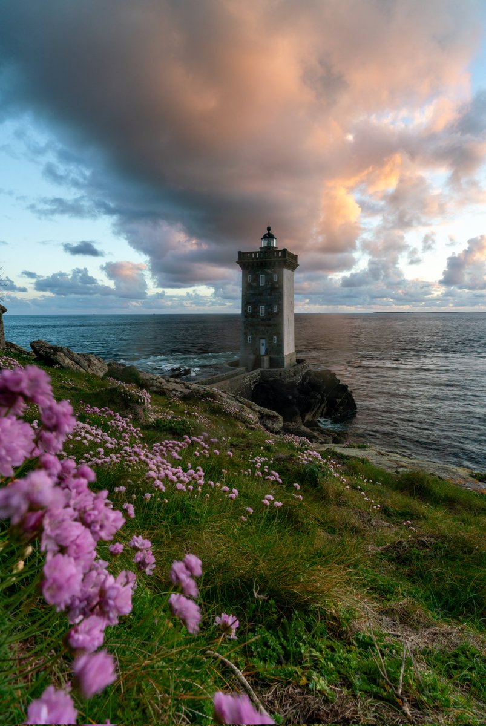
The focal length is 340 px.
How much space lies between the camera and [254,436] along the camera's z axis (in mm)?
12648

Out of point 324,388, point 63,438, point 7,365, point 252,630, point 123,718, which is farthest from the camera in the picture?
point 324,388

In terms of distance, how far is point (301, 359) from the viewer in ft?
139

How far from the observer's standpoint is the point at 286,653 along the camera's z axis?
98.7 inches

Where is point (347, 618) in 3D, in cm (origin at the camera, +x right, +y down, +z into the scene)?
(85, 209, 279)

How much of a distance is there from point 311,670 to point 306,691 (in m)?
0.12

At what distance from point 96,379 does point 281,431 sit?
403 inches

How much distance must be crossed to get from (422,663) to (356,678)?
1.99 feet

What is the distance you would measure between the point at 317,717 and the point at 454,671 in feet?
4.06

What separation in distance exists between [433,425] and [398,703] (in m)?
30.1

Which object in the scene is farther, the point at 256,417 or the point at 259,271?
the point at 259,271

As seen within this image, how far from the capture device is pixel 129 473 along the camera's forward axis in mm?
4422

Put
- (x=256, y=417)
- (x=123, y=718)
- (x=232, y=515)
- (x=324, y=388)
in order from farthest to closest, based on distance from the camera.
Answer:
(x=324, y=388)
(x=256, y=417)
(x=232, y=515)
(x=123, y=718)

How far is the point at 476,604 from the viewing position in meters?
3.82

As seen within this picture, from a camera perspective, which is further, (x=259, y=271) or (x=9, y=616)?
(x=259, y=271)

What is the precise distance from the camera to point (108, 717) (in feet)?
4.42

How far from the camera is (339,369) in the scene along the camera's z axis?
175ft

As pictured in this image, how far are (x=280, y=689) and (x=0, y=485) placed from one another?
2116mm

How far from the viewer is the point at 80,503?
1150mm

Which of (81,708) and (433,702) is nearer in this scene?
(81,708)

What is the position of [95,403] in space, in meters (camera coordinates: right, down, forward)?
(-4.52, 1.23, 10.48)

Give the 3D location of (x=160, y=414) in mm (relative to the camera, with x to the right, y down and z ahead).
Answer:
(-2824, 1755, 11734)

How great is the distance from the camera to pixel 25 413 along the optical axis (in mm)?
5609
